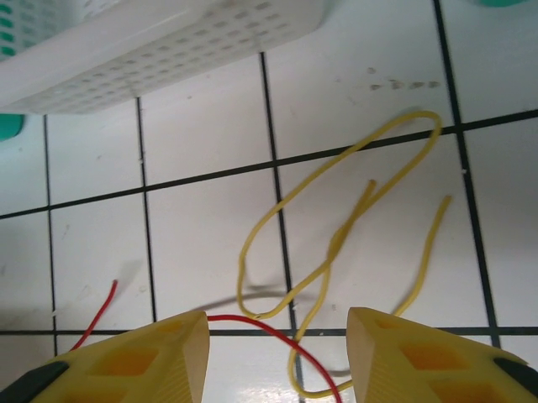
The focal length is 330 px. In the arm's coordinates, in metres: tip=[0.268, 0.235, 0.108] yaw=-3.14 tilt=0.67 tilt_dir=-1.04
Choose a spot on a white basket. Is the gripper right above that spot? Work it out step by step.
White basket: at (148, 31)
Spot straight below the gripper: (341, 283)
Offset right in the image ≈ -0.042 m
Offset up in the image ≈ 0.095 m
Image right, in the arm's axes = (cos(yaw), sin(yaw)) = (cos(-3.14), sin(-3.14)) = (-1.000, -0.002)
Image up, in the arm's axes = (-sin(yaw), cos(yaw)) = (0.002, -1.000)
Move = offset right × image right + offset up × image up = -0.042 × (-1.000, -0.002) + 0.095 × (0.002, -1.000) = (0.042, -0.095) m
Target = tip + move = (0.268, 0.235) + (0.042, -0.095) = (0.310, 0.140) m
Length of the move = √(0.042² + (-0.095)²) = 0.104 m
Lined up (within 0.02 m)? 0.104 ≥ 0.02, so no
